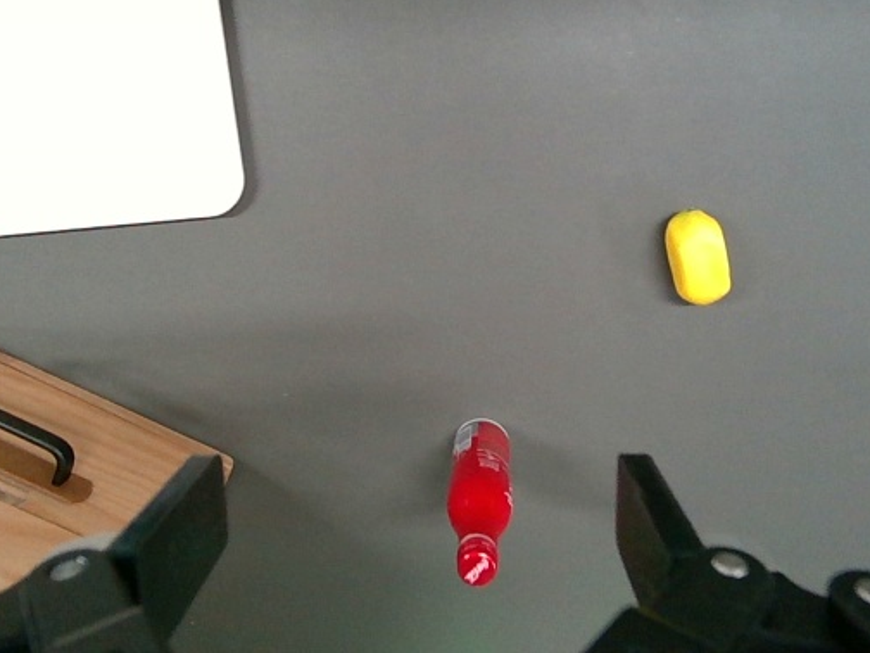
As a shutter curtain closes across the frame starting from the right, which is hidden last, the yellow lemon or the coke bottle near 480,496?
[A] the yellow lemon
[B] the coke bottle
[B] the coke bottle
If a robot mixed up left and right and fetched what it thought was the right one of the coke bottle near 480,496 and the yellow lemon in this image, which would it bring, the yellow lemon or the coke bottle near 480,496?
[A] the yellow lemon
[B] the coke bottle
[B] the coke bottle
